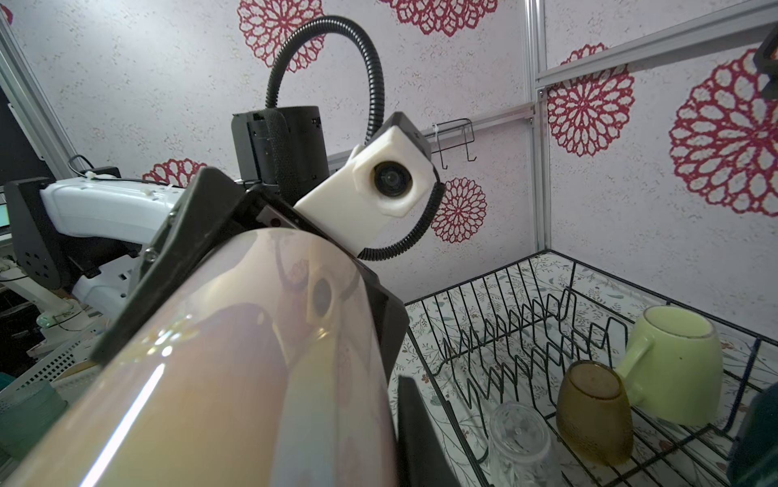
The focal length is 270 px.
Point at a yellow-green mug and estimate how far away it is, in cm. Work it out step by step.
Position in the image: (671, 367)
Endpoints: (657, 417), (692, 312)
Size in pixels = sqrt((692 - 657)**2 + (417 - 312)**2) = 111 px
Physical size ~ 12.1 cm
Distance from the camera = focal length * physical size / size in pixels = 270 * 12.1 / 111 = 29.4 cm
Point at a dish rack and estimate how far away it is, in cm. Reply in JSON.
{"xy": [498, 333], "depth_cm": 53.7}
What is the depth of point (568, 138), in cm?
65.2
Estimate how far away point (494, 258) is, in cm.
81.4
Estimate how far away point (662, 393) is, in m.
0.307
